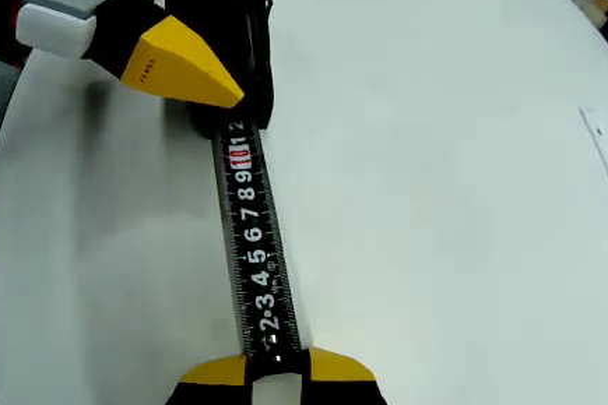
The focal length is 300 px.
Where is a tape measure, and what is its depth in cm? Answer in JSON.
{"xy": [264, 306], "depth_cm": 11.3}
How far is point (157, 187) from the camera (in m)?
0.15
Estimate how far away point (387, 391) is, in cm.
11.6
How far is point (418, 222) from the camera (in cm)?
14.3
